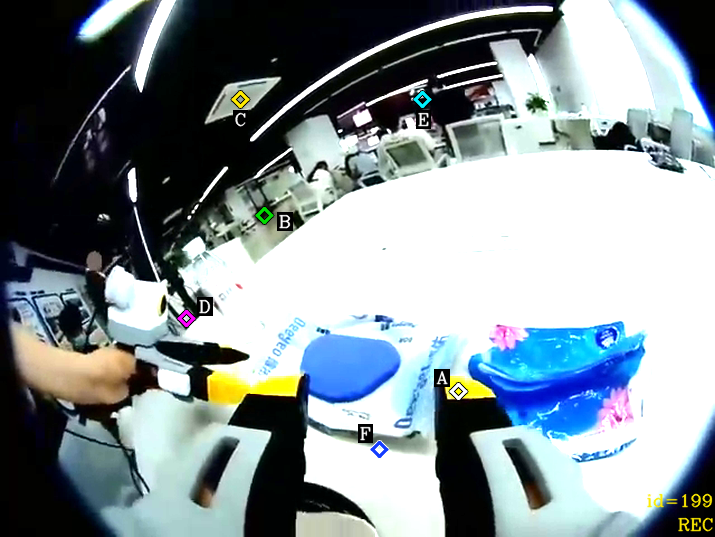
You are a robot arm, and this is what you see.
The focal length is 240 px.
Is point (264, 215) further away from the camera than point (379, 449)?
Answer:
Yes
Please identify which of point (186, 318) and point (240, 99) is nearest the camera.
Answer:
Point (186, 318)
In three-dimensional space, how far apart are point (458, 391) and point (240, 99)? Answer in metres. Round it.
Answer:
3.7 meters
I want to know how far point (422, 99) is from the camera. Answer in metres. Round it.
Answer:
2.4 meters
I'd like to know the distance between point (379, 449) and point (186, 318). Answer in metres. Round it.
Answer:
1.8 meters
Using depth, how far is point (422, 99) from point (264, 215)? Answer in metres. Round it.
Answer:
4.2 meters
